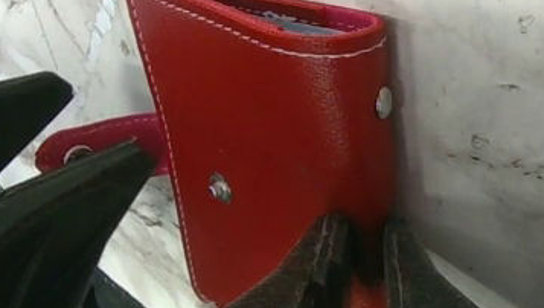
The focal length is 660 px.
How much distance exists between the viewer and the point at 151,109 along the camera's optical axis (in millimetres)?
229

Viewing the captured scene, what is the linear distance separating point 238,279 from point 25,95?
3.43 inches

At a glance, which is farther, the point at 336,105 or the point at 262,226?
the point at 262,226

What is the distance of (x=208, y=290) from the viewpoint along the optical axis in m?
0.214

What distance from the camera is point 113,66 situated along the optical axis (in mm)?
237

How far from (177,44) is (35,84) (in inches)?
3.00

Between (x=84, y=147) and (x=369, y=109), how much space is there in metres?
0.108

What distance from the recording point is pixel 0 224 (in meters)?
0.171

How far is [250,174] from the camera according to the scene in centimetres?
16.1

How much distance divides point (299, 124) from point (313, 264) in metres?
0.035

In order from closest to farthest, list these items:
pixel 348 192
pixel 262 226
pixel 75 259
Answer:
pixel 348 192 → pixel 262 226 → pixel 75 259

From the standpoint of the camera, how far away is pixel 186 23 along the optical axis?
0.501ft

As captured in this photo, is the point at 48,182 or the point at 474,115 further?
the point at 48,182

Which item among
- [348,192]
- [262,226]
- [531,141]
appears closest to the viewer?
[531,141]

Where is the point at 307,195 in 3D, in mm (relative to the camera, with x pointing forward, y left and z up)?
(147, -8, -9)

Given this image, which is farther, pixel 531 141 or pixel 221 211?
pixel 221 211

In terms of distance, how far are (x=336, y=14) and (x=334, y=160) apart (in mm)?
29

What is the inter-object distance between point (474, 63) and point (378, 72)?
1.9 cm

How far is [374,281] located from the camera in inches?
5.88

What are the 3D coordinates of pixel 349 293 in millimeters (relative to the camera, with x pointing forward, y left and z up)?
(143, -17, -30)

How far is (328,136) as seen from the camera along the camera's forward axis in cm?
13.1

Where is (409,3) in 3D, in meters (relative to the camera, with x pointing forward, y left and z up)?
(0.122, -0.026, 0.028)

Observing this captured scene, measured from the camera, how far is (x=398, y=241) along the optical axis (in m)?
0.121
